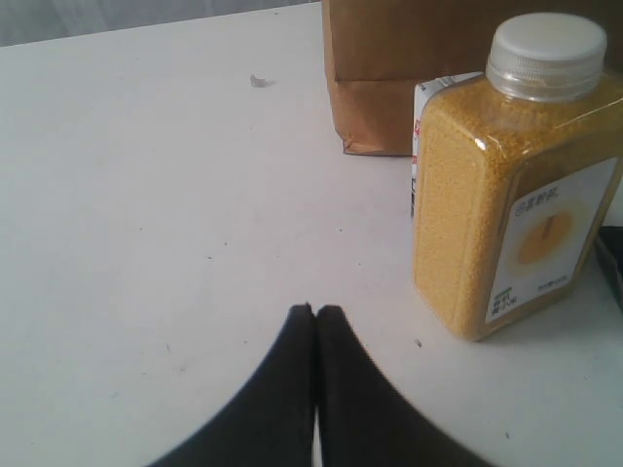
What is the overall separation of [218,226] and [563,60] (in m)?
0.219

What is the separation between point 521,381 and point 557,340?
3.1 cm

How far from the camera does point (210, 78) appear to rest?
1.619 ft

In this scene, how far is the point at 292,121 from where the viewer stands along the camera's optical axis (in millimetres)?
410

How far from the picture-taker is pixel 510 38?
0.164 meters

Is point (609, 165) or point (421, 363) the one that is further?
point (421, 363)

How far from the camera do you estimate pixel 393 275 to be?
0.266m

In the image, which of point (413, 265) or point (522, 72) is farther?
point (413, 265)

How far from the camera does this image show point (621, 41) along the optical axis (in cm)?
26.4

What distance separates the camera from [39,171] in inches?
15.15

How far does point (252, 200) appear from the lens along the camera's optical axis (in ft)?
1.083

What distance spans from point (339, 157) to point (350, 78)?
0.071m

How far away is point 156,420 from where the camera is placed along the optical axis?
0.701ft

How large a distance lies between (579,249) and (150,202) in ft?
0.868

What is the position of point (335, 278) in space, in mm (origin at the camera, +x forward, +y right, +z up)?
(268, 14, -37)

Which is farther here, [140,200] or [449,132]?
[140,200]

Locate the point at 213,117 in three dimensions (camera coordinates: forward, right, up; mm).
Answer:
(428, -86, 85)

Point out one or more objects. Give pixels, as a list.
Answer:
- small carton [420, 105]
